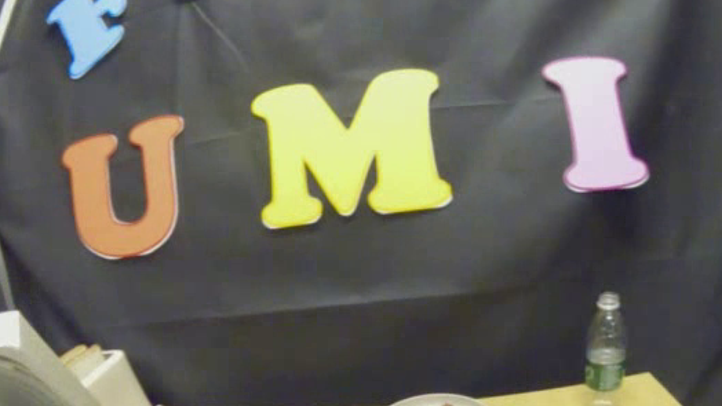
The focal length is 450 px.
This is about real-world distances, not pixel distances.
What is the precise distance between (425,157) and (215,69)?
47.7 centimetres

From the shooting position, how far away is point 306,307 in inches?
31.77

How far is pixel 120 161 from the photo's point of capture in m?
0.847

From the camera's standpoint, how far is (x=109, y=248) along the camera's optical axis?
2.755ft

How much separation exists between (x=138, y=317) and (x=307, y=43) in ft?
2.342

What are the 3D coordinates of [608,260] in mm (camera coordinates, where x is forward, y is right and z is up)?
(742, 469, -113)

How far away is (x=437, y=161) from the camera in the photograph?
806 millimetres

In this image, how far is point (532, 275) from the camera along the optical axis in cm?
76.1

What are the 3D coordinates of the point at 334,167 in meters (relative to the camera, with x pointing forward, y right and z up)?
(0.824, -0.051, 0.076)

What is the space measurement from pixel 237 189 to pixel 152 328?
1.237 feet

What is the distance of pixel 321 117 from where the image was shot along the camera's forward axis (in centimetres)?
83.1

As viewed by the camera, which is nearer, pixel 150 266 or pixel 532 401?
pixel 532 401

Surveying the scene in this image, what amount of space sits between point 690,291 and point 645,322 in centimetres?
13.2

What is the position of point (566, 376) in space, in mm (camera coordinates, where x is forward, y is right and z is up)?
(741, 402, -384)

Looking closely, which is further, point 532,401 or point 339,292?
point 339,292

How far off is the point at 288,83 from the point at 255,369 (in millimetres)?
636

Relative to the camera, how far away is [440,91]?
2.669ft

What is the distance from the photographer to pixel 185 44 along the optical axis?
84.5 centimetres

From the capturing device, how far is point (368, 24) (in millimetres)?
829

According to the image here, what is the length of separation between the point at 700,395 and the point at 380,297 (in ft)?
2.554
